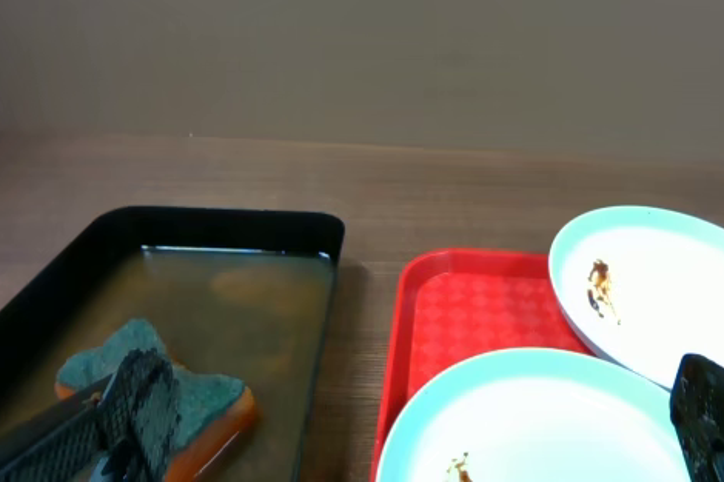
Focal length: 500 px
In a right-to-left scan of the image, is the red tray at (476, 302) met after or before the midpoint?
before
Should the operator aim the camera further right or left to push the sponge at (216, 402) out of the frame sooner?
right
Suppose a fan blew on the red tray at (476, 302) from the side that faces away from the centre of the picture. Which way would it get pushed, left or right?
left
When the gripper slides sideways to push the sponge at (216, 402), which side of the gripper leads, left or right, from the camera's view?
left
